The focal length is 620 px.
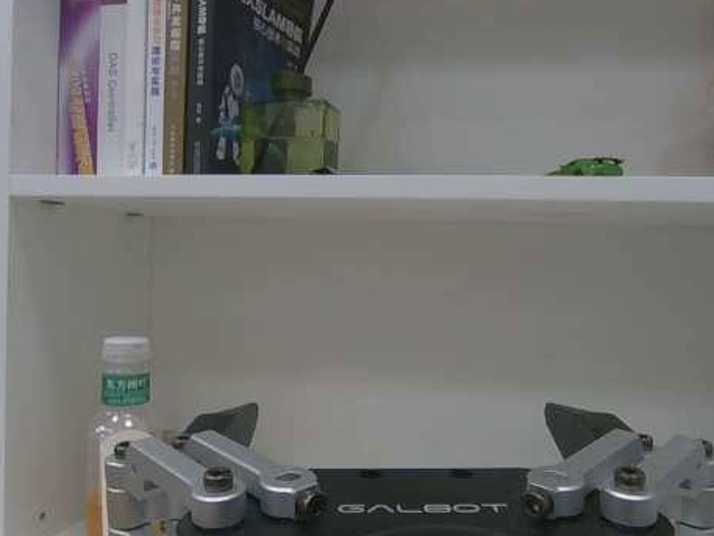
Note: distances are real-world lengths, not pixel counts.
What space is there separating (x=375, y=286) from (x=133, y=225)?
0.29 meters

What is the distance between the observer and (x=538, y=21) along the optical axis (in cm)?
67.7

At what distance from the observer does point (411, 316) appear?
70.3 centimetres

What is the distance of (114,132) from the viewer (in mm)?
581

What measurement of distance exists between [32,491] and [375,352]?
0.37m

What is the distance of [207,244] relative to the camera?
74.8 centimetres

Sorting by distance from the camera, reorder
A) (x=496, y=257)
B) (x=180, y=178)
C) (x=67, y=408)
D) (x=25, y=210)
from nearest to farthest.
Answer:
(x=180, y=178), (x=25, y=210), (x=67, y=408), (x=496, y=257)

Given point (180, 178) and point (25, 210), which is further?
point (25, 210)

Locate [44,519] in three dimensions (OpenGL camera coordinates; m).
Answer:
(-0.298, -0.240, -0.590)

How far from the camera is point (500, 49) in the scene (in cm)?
68.5

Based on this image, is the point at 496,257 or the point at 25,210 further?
the point at 496,257

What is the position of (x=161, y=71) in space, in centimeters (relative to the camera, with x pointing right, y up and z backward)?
(-17.8, 17.9, -56.5)

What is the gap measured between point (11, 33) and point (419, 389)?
0.53m

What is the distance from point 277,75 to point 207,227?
0.729 feet

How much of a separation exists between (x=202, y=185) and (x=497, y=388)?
1.288 feet

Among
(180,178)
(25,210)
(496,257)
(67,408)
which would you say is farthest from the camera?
(496,257)

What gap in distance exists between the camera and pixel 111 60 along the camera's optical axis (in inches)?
22.90

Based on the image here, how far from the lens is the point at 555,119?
67.4 cm

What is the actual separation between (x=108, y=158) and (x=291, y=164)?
17.0 cm

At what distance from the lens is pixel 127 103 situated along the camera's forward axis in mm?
572

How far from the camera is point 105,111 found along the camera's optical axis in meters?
0.58

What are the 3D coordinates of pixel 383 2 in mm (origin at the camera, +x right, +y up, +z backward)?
(30, 306, -711)

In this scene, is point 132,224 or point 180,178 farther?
point 132,224
